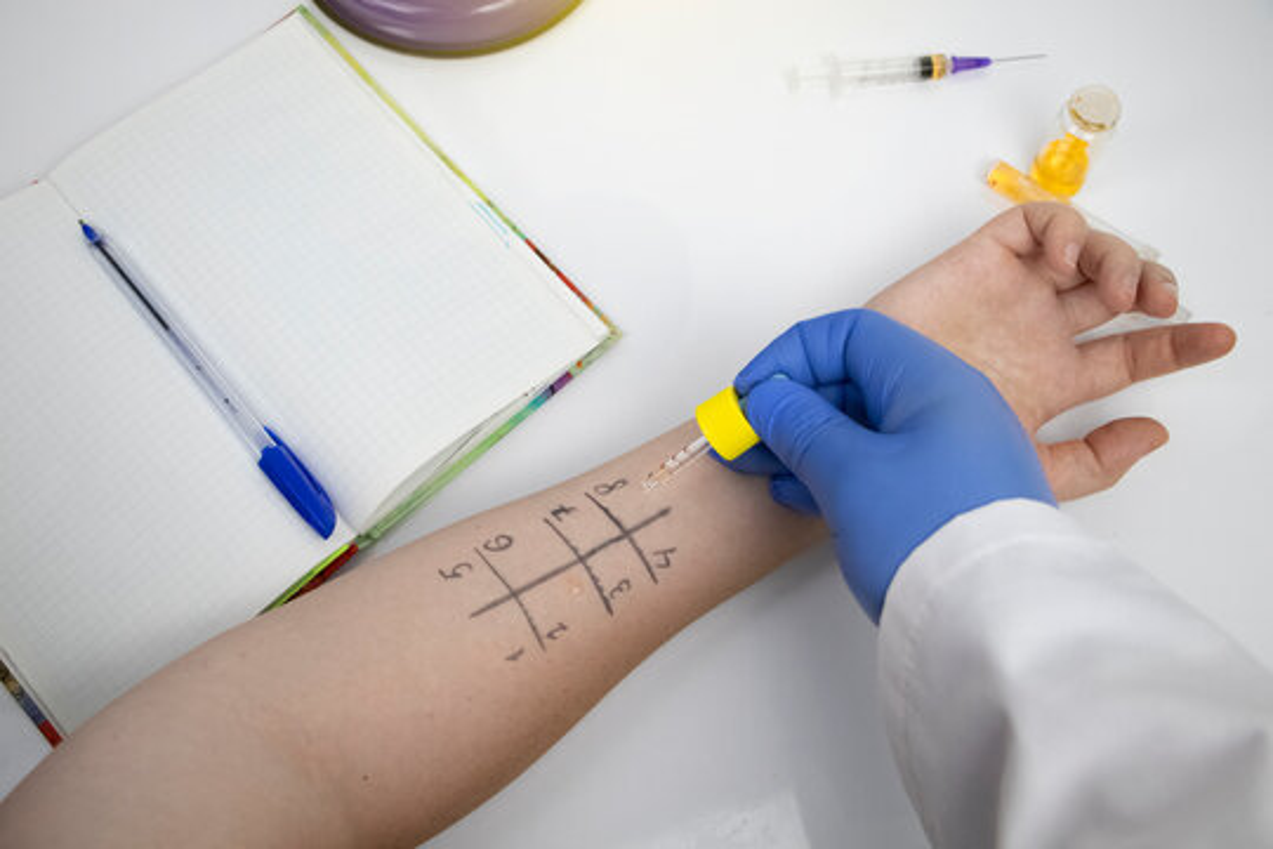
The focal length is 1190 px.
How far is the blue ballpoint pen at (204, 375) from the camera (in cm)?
44.4
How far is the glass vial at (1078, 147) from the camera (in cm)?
49.7
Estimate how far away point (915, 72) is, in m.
0.526
